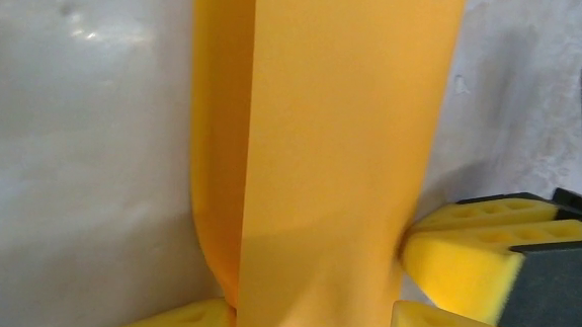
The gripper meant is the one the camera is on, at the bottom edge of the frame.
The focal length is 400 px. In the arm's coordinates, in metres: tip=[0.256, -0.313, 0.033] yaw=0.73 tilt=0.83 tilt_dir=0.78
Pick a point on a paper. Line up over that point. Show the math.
Paper: at (338, 131)
Going straight down, the gripper lands at: (278, 294)
Gap right in the image ≈ 0.022 m
Gap up in the image ≈ 0.038 m
Image right, in the arm's axes = (cos(yaw), sin(yaw)) = (cos(0.73), sin(0.73)) = (0.745, 0.667)
Image up, in the arm's axes = (-sin(yaw), cos(yaw)) = (-0.667, 0.745)
Move = gap right × image right + gap up × image up = 0.022 × (0.745, 0.667) + 0.038 × (-0.667, 0.745) = (-0.009, 0.043) m
Target = tip + move = (0.256, -0.313) + (-0.009, 0.043) = (0.247, -0.270) m
Distance to move = √((-0.009)² + 0.043²) = 0.044 m
Lined up before the move (within 0.02 m)? 0.044 ≥ 0.02, so no
